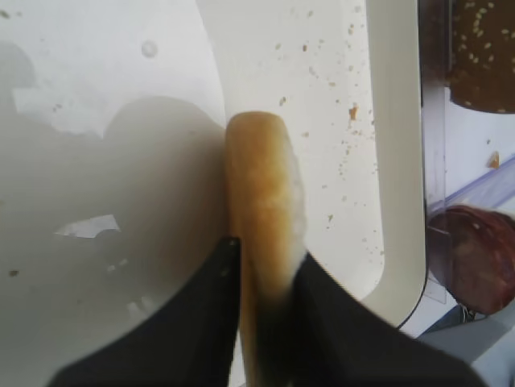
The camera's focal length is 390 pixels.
In this image, how far are the gripper's fingertips from the tray at pixel (394, 161)?
[A] 6 centimetres [B] 13 centimetres

B

